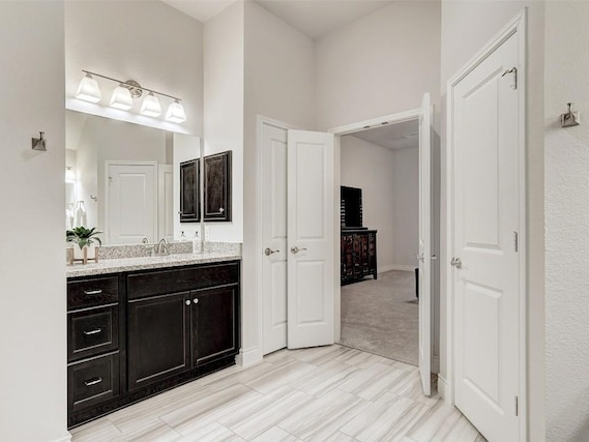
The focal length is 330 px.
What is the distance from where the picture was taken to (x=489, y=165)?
1.82 metres

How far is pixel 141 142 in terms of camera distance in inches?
117

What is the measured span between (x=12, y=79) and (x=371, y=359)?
3176mm

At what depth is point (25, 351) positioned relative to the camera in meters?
1.70

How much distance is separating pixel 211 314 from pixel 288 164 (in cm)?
157

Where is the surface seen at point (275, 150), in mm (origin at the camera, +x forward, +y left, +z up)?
(3253, 180, 685)

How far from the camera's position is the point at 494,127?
5.82 ft

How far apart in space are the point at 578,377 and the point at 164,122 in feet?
10.9

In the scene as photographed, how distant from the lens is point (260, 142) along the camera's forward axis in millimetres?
3094

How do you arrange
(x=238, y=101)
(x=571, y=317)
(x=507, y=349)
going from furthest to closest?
1. (x=238, y=101)
2. (x=507, y=349)
3. (x=571, y=317)

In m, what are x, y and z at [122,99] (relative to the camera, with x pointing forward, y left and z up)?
(2.75, 1.40, 0.99)

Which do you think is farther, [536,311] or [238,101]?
[238,101]

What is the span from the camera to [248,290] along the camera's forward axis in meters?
3.02

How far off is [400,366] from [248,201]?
196 centimetres

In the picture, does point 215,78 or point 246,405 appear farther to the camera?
point 215,78

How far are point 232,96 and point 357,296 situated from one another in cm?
381

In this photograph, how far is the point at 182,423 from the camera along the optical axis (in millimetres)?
2079

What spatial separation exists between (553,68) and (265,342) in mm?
2848

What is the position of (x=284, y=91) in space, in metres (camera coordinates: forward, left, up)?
(3.36, 0.10, 1.30)

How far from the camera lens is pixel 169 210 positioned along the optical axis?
10.3 ft

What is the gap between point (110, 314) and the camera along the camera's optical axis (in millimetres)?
2187

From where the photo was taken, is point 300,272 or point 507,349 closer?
point 507,349

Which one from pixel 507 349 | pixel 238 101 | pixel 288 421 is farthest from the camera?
pixel 238 101
